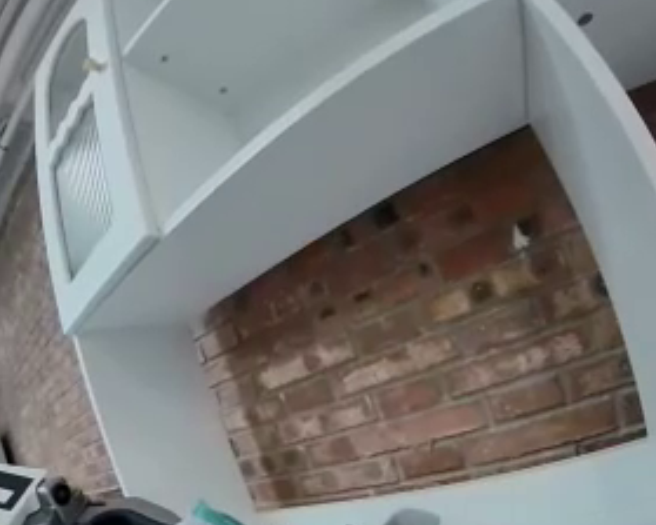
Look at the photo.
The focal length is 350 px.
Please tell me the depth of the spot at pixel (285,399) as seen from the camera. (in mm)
660mm
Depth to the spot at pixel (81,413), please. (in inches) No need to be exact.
44in
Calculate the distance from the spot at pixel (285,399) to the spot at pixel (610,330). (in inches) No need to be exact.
23in
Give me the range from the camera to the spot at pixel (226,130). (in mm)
641mm
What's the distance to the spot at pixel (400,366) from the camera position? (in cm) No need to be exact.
56cm
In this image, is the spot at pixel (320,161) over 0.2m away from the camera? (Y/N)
Y
